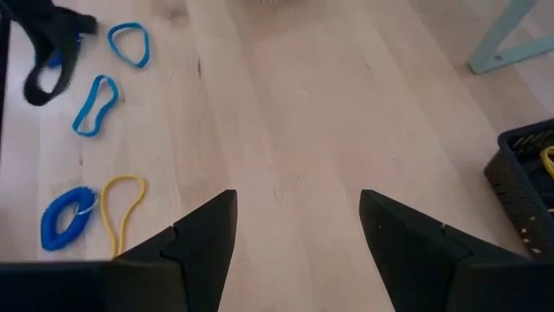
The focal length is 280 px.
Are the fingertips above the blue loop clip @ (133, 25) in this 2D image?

no

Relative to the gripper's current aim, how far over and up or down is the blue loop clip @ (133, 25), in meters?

0.183 m to the left and 0.083 m up

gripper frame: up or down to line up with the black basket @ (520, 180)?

down

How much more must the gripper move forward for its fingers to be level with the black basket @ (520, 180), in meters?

0.069 m

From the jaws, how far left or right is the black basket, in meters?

0.149 m to the right

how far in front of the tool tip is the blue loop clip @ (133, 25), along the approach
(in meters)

0.274 m

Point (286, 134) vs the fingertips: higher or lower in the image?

higher

